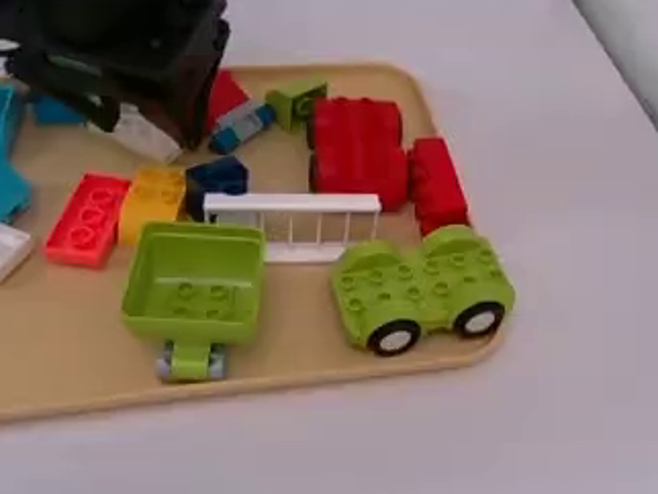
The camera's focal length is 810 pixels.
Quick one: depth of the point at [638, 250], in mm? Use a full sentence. The point at [638, 250] sits 496 millimetres from the camera.
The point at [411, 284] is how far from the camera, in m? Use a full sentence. The point at [411, 284] appears at a camera distance of 0.435 metres.
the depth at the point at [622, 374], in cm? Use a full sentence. From where the picture was taken, the point at [622, 374] is about 43.0 centimetres away.
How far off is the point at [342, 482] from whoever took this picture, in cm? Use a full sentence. In this image, the depth of the point at [342, 482] is roughly 38.2 centimetres.
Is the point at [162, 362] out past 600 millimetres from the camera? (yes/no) no
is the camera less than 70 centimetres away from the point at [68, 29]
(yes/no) yes
